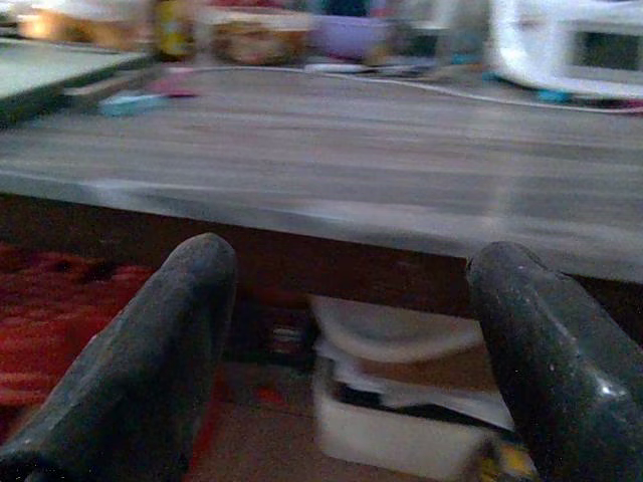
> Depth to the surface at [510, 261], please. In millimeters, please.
Around 86 mm
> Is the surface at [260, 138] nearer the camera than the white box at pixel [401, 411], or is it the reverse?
The surface at [260, 138]
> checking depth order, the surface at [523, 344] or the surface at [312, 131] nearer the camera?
The surface at [523, 344]
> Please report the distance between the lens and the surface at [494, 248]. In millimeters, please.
Around 93 mm
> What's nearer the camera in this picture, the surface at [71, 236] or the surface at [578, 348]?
The surface at [578, 348]
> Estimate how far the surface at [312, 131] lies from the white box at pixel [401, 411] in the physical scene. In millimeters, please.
Around 516 mm
